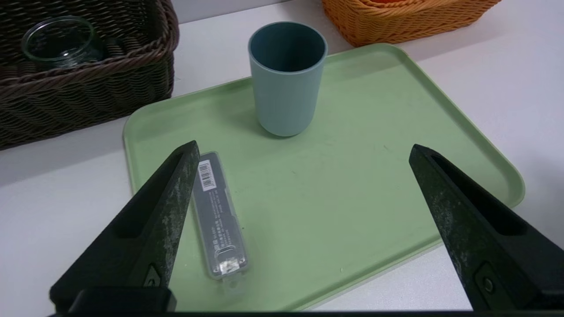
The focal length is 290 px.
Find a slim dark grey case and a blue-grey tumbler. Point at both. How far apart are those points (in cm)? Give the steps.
Slim dark grey case: at (218, 216), depth ≈ 26.4 cm
Blue-grey tumbler: at (287, 79), depth ≈ 24.0 cm
Difference in the image plane ≈ 13.6 cm
Depth difference = 26.4 - 24.0 = 2.4 cm
Distance = √(difference in the image plane² + depth difference²) = √(13.6² + 2.4²) = 13.8 cm
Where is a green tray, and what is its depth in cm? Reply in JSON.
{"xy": [353, 207], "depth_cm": 28.8}
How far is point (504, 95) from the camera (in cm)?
37.8
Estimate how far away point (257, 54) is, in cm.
27.4
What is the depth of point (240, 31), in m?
0.437
